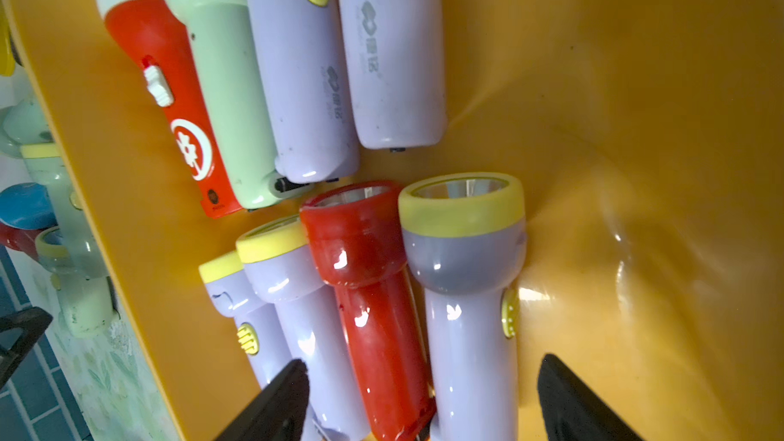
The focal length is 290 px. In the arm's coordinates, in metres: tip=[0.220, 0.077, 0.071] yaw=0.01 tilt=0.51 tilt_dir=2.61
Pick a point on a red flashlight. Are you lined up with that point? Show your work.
Red flashlight: pixel (370, 293)
Where the gripper would land: (433, 338)
Gap right in the image ≈ -0.028 m
Gap up in the image ≈ 0.009 m
Image right, in the arm's axes = (cos(yaw), sin(yaw)) = (cos(0.01), sin(0.01)) = (1.000, 0.010)
Image up, in the arm's axes = (-sin(yaw), cos(yaw)) = (-0.010, 1.000)
Move = gap right · image right + gap up · image up = -0.028 · (1.000, 0.010) + 0.009 · (-0.010, 1.000) = (-0.028, 0.009) m
New position = tip + move = (0.220, 0.077) + (-0.028, 0.009) = (0.192, 0.086) m
Distance to move = √((-0.028)² + 0.009²) = 0.029 m
Lined up (within 0.02 m)? 0.029 ≥ 0.02, so no
